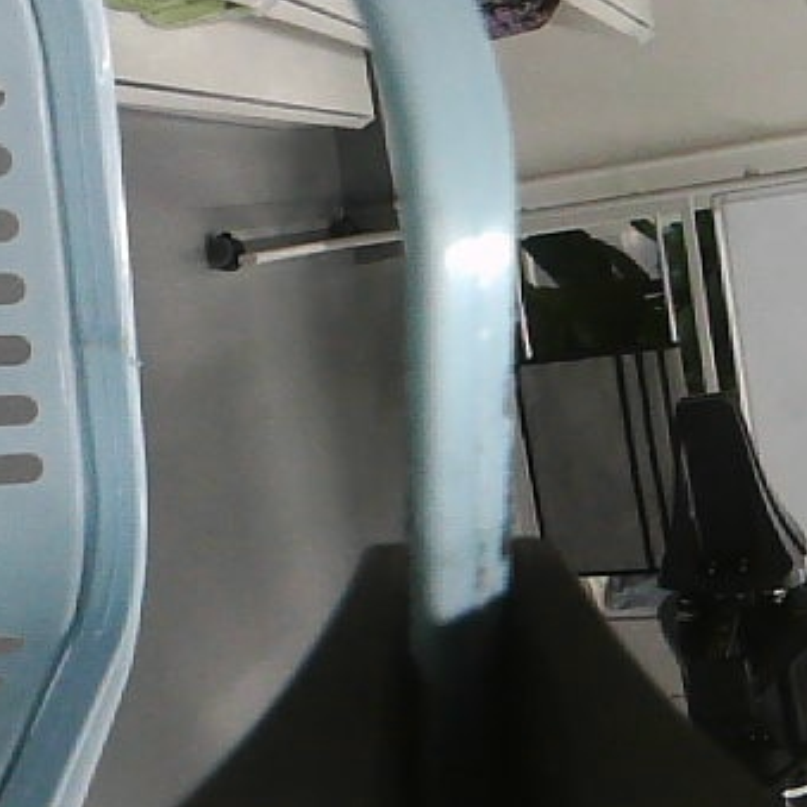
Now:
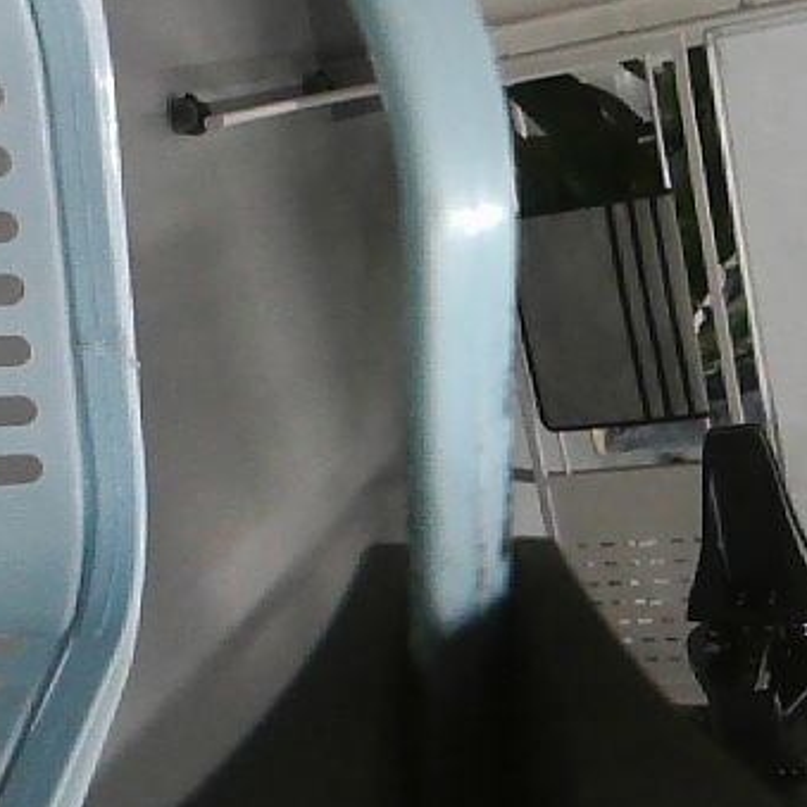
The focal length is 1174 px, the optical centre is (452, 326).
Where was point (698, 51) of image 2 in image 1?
[705, 214]
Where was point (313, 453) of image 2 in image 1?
[317, 586]
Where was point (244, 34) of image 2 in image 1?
[278, 180]
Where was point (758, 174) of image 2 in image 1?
[761, 333]
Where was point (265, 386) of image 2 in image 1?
[276, 516]
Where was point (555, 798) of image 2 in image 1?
on the gripper
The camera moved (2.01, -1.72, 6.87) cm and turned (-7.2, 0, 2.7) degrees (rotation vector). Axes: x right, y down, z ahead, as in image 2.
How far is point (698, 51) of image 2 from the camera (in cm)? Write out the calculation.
Same point in image 1: (705, 214)
Lens distortion: small
With the camera's turn undone = (705, 214) rotated by (7.2, 0, -2.7) degrees = (701, 50)
Parallax in x = 701 - 698 = 3 px, too small to triangulate
Depth ≈ 185.7 cm
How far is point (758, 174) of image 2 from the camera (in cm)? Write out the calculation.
Same point in image 1: (761, 333)
Lens distortion: small
With the camera's turn undone = (761, 333) rotated by (7.2, 0, -2.7) degrees = (760, 170)
Parallax in y = 170 - 174 = -4 px, too small to triangulate
Depth ≈ 182.1 cm
